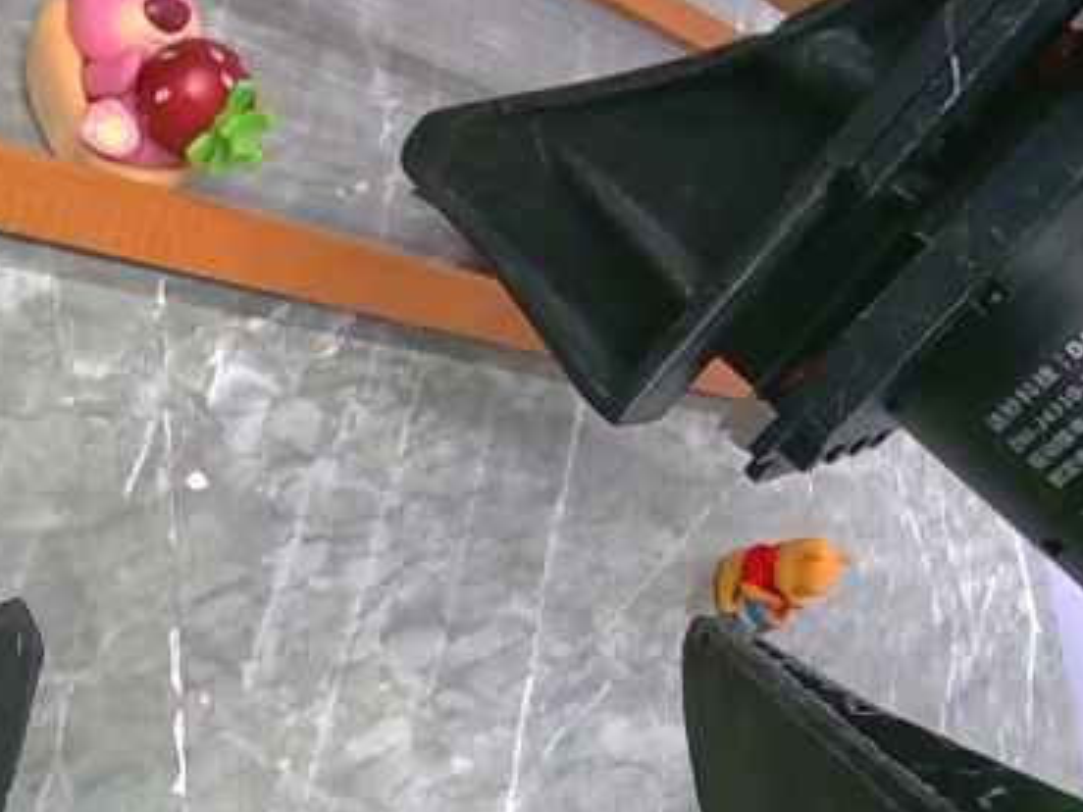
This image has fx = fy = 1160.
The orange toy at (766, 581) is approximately 3.2 centimeters in width.
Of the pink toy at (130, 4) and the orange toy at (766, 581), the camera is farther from the orange toy.
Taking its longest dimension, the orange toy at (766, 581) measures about 4.9 centimeters.
